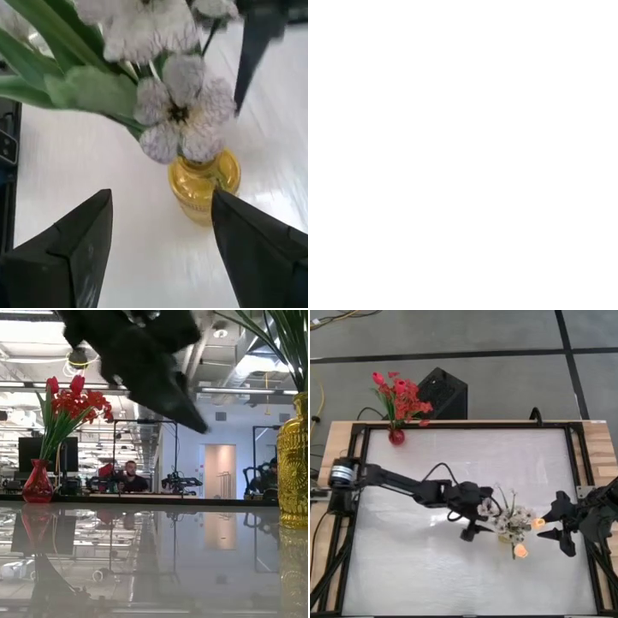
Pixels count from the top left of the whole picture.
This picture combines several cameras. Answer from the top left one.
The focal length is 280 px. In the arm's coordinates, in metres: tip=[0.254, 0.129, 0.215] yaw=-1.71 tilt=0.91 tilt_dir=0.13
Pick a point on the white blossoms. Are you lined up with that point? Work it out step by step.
White blossoms: pixel (180, 106)
Going straight down, the gripper lands at: (214, 267)
Error right in the picture ≈ 0.013 m (measured in the arm's xy plane; from this camera angle, the point appears left of the landing spot)
Error up in the picture ≈ 0.022 m
Picture right, in the arm's axes = (cos(yaw), sin(yaw)) = (cos(-1.71), sin(-1.71)) = (-0.139, -0.990)
Picture up, in the arm's axes = (-sin(yaw), cos(yaw)) = (0.990, -0.139)
Move = error right · picture right + error up · picture up = 0.013 · (-0.139, -0.990) + 0.022 · (0.990, -0.139) = (0.020, -0.016) m
Goal = tip + move = (0.254, 0.129) + (0.020, -0.016) = (0.274, 0.113) m
Distance to move = √(0.020² + (-0.016)²) = 0.026 m
Lined up (within 0.02 m)? 0.026 ≥ 0.02, so no
